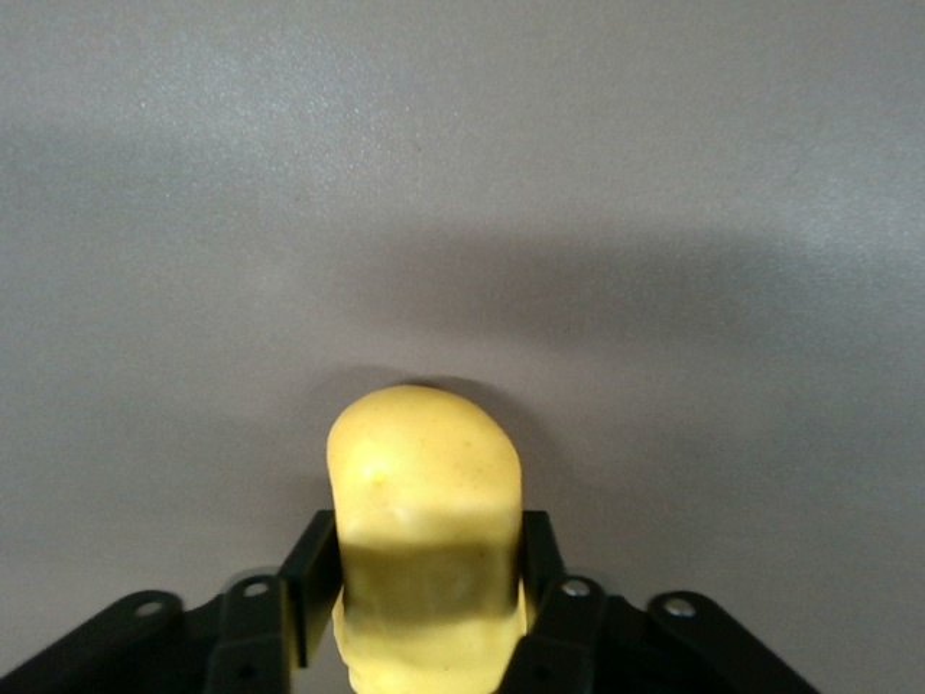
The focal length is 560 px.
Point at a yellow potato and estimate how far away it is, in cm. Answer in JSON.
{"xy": [425, 528], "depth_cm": 13.4}
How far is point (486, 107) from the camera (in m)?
0.143
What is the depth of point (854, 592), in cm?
17.4
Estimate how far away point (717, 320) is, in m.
0.154
